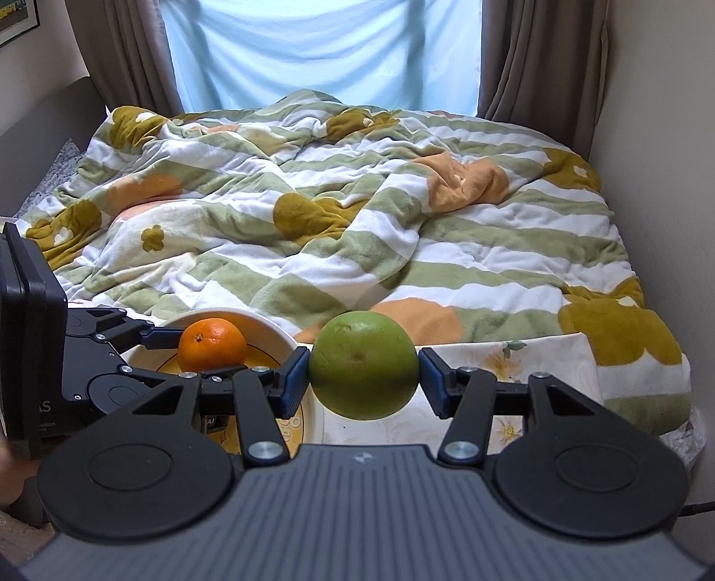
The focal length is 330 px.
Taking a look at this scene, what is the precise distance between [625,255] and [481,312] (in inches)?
15.82

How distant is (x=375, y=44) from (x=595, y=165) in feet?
2.974

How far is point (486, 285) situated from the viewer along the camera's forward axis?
1.672 feet

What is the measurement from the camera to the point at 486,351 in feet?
0.879

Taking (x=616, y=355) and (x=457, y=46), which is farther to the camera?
(x=457, y=46)

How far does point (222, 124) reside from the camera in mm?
1014

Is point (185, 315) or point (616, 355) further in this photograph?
point (616, 355)

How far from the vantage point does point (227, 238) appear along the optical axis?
643mm

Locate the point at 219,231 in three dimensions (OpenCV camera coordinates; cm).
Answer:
(-29.4, -8.9, 64.2)

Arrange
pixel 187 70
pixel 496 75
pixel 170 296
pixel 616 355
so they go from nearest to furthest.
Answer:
pixel 616 355, pixel 170 296, pixel 496 75, pixel 187 70

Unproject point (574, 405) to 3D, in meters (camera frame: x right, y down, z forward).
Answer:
(0.056, 0.035, 0.070)

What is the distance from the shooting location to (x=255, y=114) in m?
1.005

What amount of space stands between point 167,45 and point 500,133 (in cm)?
131.5

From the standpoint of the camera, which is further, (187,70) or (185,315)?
(187,70)

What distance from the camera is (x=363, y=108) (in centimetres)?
102.0

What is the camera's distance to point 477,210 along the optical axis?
2.190 ft

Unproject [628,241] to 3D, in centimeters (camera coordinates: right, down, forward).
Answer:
(75.6, -9.4, 71.6)

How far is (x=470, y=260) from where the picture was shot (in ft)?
1.937

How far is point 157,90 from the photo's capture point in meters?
1.060

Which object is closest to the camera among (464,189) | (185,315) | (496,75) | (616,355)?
(185,315)

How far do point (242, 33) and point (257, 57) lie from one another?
0.133 meters

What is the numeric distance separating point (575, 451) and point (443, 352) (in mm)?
233

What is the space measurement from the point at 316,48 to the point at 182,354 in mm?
1265
